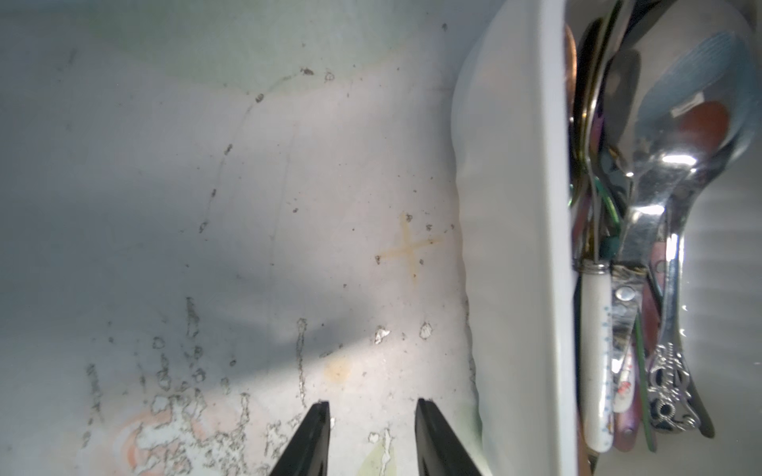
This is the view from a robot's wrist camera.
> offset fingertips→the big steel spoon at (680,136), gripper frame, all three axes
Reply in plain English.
In the end effector's own frame, reaching the big steel spoon at (680,136) takes a move of 11.4cm right, 7.8cm up and 4.4cm forward.
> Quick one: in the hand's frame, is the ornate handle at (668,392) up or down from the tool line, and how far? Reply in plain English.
The gripper's vertical error to the ornate handle at (668,392), expressed in its own frame, is 3.9cm down.
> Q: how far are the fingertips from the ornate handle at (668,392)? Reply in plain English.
From the fingertips, the distance to the ornate handle at (668,392) comes to 16.2cm.
